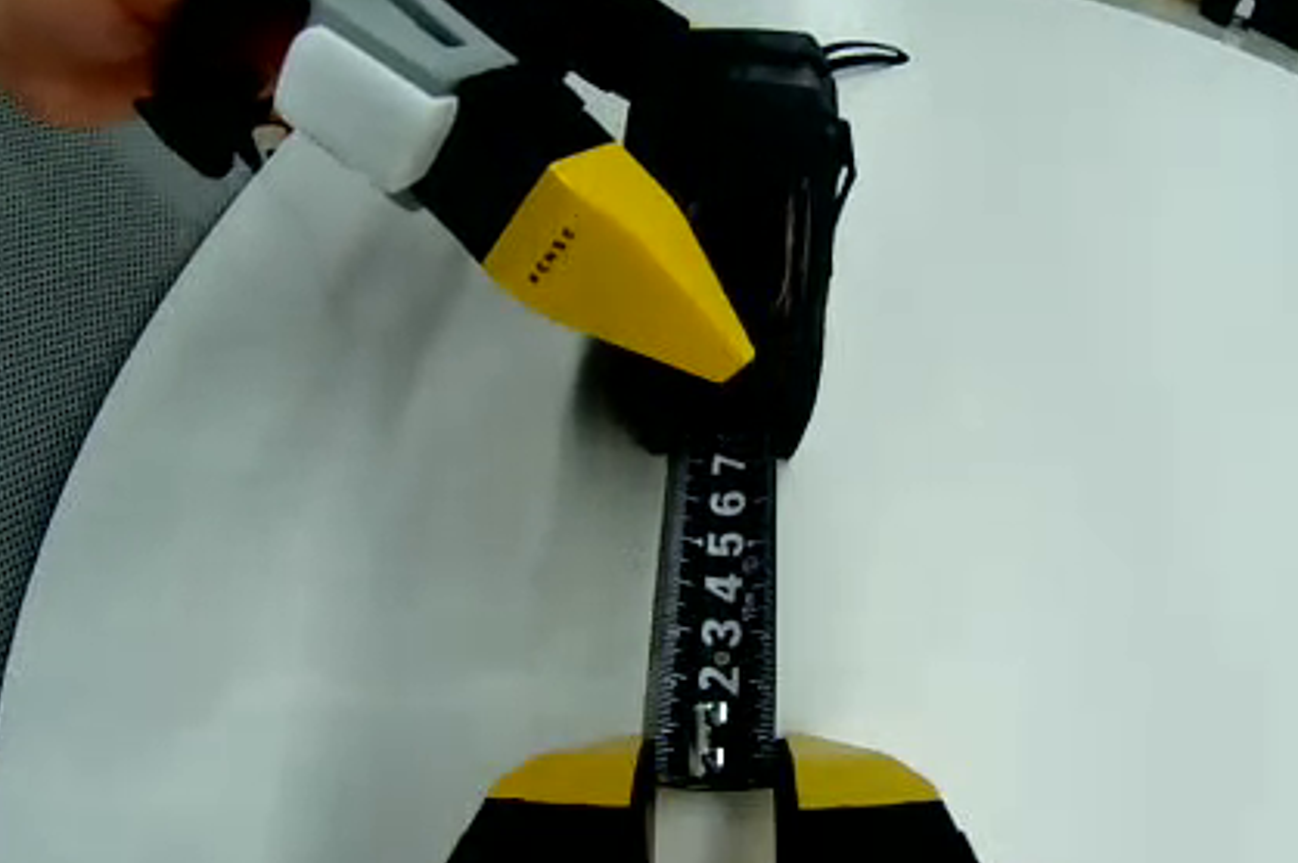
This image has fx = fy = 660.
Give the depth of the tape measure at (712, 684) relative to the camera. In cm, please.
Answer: ~11.6 centimeters
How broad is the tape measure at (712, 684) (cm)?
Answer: ~2.4 centimeters
